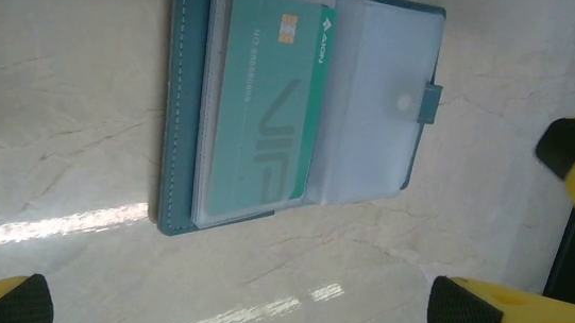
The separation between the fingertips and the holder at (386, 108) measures 144 mm.
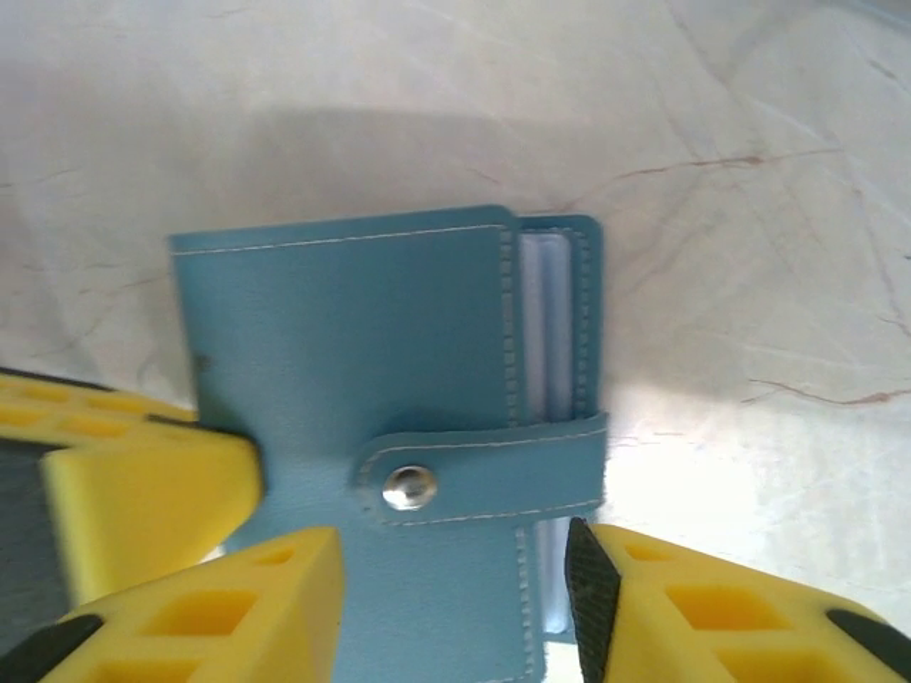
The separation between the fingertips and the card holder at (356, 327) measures 44 mm.
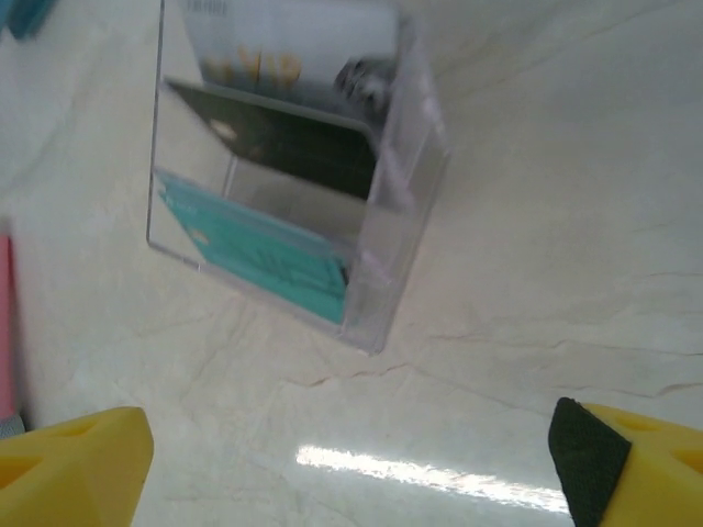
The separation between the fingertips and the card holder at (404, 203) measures 96 mm.
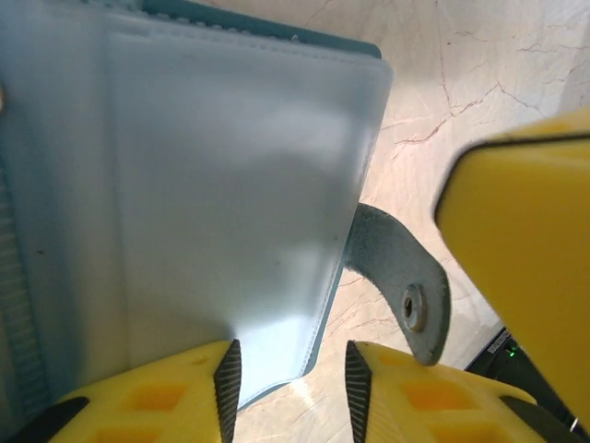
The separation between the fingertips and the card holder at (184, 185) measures 55 mm.
